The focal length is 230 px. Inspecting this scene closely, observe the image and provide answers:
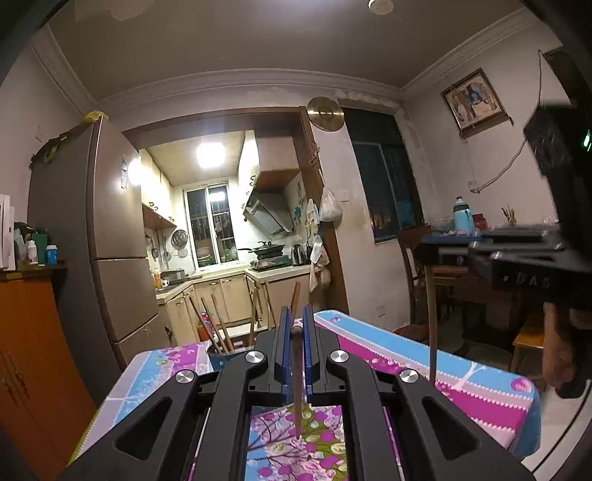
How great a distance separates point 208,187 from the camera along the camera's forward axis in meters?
3.566

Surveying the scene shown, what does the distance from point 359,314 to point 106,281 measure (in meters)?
1.698

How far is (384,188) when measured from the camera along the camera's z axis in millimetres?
1969

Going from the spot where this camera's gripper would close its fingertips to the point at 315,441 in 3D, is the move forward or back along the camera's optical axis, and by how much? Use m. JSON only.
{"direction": "forward", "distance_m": 0.113}

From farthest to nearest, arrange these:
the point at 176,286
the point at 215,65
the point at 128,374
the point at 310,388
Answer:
the point at 176,286 > the point at 215,65 > the point at 128,374 > the point at 310,388

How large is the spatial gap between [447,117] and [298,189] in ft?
5.745

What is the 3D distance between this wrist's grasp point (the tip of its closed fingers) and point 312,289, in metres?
1.680

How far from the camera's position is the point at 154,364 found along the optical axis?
0.540m

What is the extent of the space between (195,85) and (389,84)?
6.536 feet

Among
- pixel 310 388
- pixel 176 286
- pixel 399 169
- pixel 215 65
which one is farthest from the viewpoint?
pixel 176 286

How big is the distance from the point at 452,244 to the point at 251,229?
3630 millimetres

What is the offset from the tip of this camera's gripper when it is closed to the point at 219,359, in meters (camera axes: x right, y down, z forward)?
(-0.114, 0.131, 0.178)

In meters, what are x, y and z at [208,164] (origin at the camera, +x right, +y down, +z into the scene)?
(-1.215, -1.230, 2.901)

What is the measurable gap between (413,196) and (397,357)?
2.158 meters

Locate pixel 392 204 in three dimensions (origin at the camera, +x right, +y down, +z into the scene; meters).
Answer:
(0.927, -0.454, 2.000)

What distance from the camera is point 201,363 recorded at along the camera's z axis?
548 mm

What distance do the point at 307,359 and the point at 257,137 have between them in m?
2.060

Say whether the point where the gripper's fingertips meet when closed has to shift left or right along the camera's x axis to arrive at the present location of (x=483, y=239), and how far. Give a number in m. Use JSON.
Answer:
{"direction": "right", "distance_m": 0.129}

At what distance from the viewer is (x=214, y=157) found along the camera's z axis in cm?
271.2

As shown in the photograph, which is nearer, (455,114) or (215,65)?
(215,65)

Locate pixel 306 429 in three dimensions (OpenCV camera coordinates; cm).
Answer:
(1.8, 27.5, 27.5)

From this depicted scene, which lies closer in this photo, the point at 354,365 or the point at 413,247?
the point at 354,365

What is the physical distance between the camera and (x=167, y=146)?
2039 millimetres

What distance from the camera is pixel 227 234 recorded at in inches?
146.20

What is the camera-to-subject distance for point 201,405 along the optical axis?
0.064 meters

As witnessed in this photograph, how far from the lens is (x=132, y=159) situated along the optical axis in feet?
3.385

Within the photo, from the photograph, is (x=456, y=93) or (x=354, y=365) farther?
(x=456, y=93)
